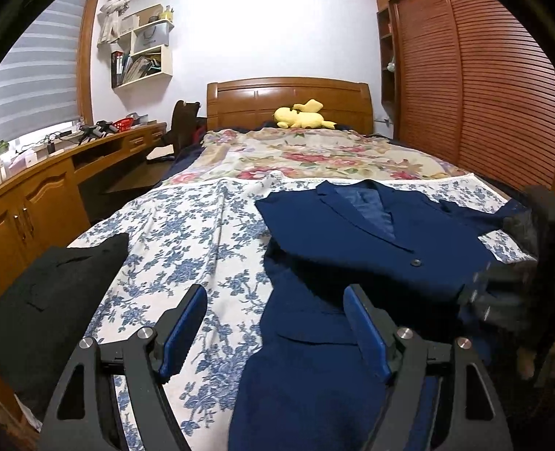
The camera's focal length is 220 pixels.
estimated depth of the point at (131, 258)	336 mm.
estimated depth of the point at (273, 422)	121 mm.
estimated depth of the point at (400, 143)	1380 mm.
